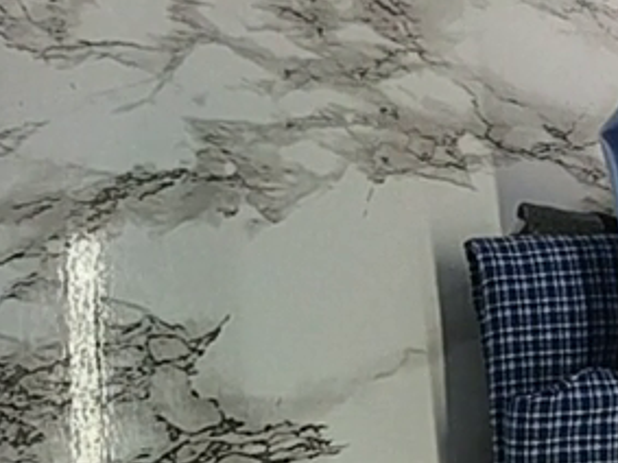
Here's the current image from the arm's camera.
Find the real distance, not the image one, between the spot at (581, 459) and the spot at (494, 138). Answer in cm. 14.6 cm
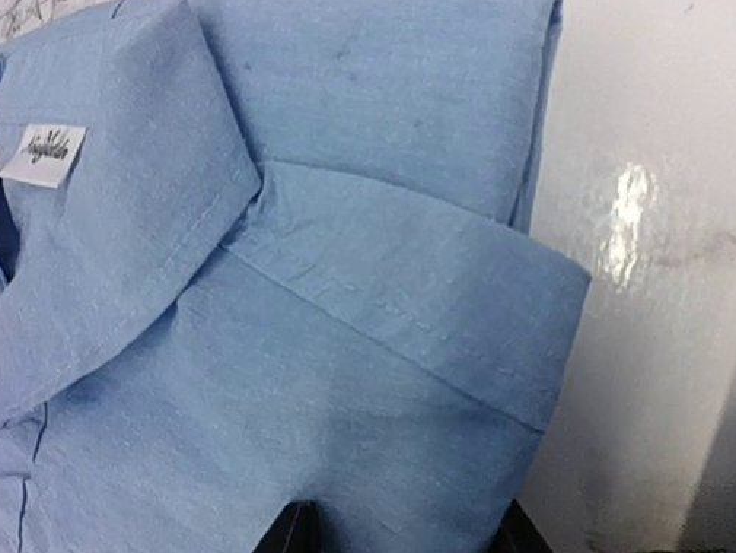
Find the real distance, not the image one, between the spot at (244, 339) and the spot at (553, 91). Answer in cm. 8.4 cm
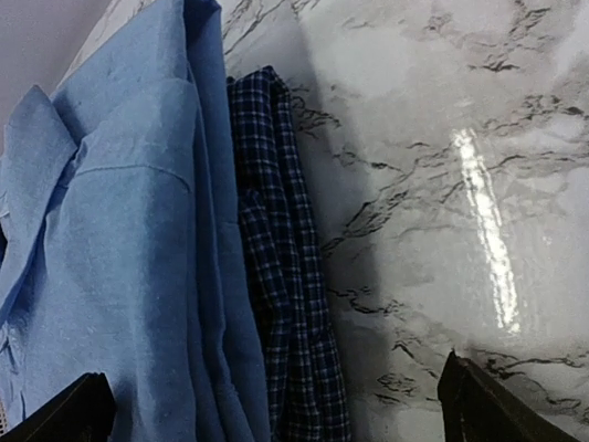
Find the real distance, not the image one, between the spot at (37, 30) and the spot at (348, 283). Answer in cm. 49.9 cm
